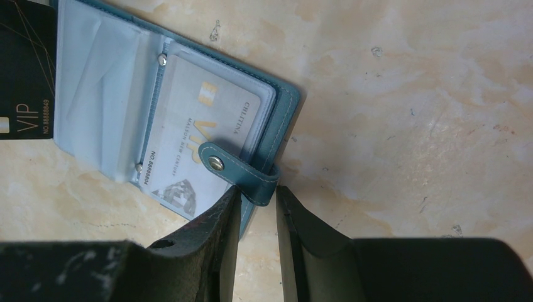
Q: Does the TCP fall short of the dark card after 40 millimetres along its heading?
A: yes
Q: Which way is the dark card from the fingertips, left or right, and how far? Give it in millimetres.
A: Estimate: 130 millimetres left.
